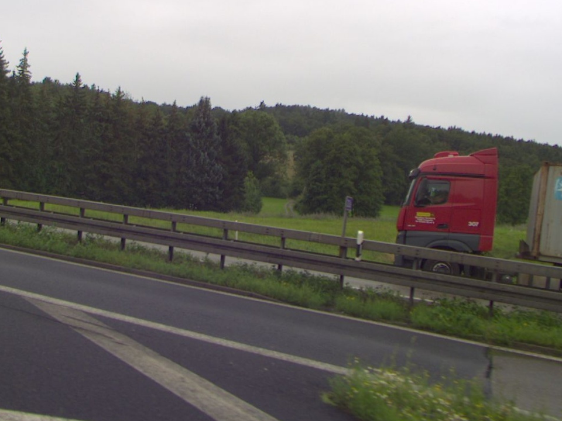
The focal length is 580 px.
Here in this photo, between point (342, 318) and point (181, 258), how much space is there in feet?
17.8

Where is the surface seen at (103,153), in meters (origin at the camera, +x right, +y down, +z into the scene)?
(-23.12, -7.18, 72.53)

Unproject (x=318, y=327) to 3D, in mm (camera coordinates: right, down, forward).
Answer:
(508, 1640, 8588)

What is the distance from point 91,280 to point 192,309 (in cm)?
233

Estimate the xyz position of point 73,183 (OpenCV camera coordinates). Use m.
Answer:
(-26.69, -3.41, 71.19)

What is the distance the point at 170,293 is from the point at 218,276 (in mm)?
2172

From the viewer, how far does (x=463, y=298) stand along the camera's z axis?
1176 cm

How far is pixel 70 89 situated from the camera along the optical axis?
71917 millimetres

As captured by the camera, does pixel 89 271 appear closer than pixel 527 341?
No

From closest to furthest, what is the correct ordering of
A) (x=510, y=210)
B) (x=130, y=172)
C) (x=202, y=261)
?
(x=202, y=261), (x=510, y=210), (x=130, y=172)

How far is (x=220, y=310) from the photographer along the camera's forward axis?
8735 mm

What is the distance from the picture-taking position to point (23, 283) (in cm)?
848

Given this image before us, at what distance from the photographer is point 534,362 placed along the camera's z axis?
8.67 metres

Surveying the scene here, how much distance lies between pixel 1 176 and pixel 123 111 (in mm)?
18163

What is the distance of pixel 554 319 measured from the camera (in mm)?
11120

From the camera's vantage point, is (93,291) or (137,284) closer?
(93,291)

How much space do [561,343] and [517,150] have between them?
8290mm

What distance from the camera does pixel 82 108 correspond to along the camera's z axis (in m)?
73.0

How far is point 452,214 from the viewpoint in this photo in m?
17.3

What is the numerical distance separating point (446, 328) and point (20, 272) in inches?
285

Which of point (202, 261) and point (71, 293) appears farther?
point (202, 261)

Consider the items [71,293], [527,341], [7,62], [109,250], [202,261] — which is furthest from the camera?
[7,62]

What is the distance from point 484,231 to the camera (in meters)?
17.0
